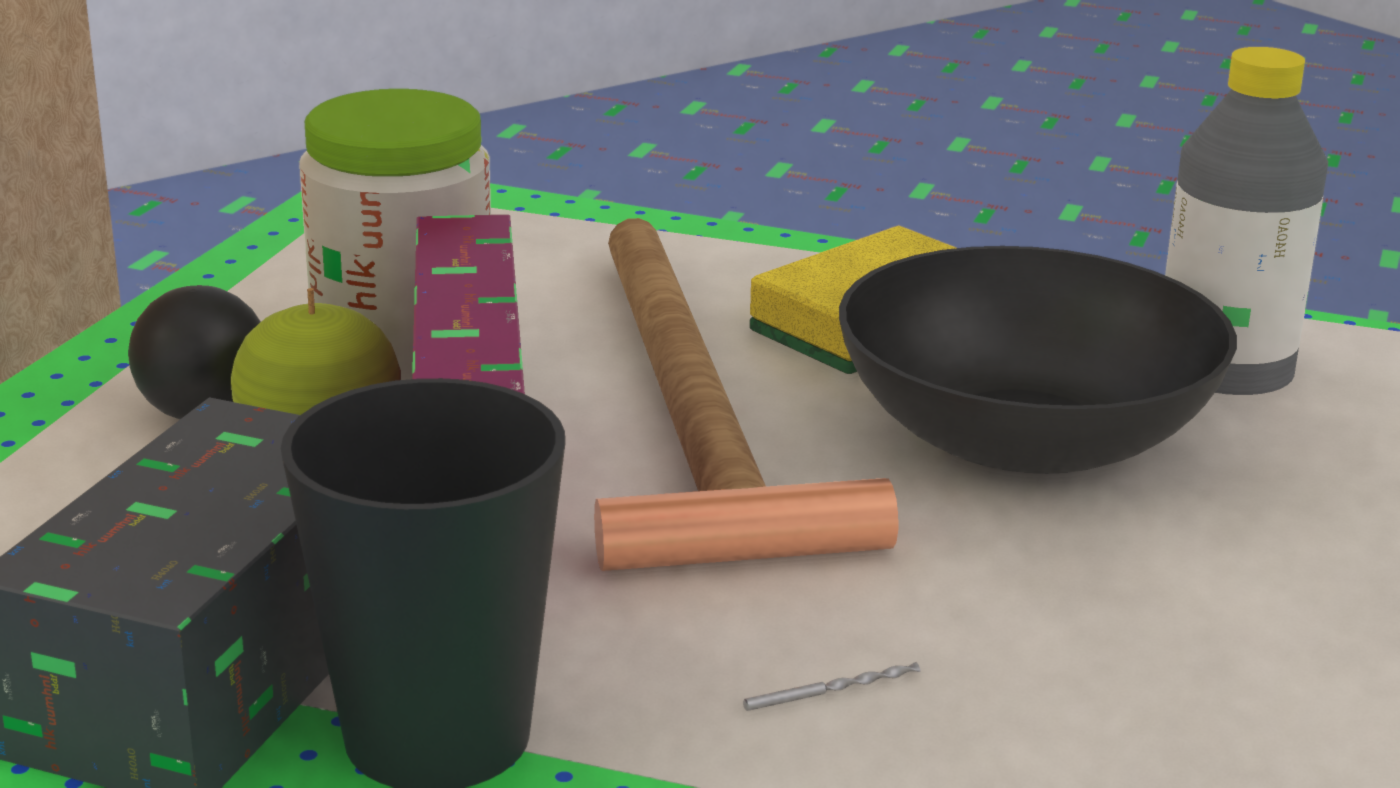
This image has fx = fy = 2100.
* **the surface at (770, 235) distance from viewpoint:** 107.4 cm
* **depth of the cup at pixel (429, 572):** 60.6 cm
* **the bowl at pixel (1035, 354) camera distance:** 92.1 cm
* **the ball at pixel (188, 347) distance from lens:** 84.0 cm
* **camera distance the surface at (1266, 496) minus the surface at (471, 519):** 23.4 cm
